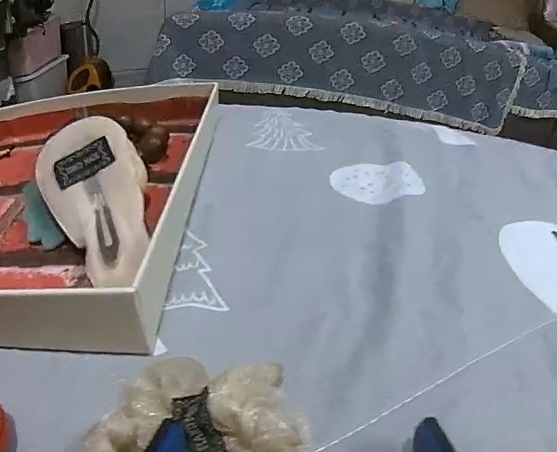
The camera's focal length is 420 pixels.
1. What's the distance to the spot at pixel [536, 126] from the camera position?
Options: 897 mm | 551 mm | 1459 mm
1459 mm
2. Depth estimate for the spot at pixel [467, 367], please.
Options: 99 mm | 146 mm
146 mm
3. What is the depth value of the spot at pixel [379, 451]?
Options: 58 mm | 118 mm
118 mm
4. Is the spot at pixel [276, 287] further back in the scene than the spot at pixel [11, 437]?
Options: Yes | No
Yes
